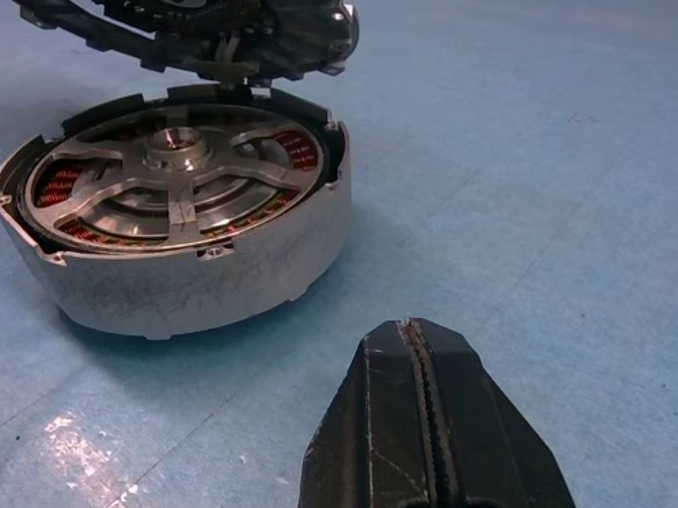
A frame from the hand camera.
The actual distance between the spoked rotor at column 173, row 175 and the point at column 165, row 154 is close to 1cm.
When the point at column 544, row 454 and the point at column 595, row 349 are compared by camera distance, the farther is the point at column 595, row 349.
The 3D distance between the point at column 544, row 454 and the point at column 25, row 97 comes to 31cm.
From where the picture was taken, the spoked rotor at column 173, row 175 is about 16cm away.
The point at column 307, row 280 appears at a camera distance of 15cm.
Comparing the point at column 25, row 97 and the point at column 80, row 143, the smaller distance from the camera belongs to the point at column 80, row 143.
For the point at column 174, row 394 versus the point at column 165, row 154, closer to the camera is the point at column 174, row 394.
From the point at column 595, row 349 to the point at column 307, row 280 it is 8cm.
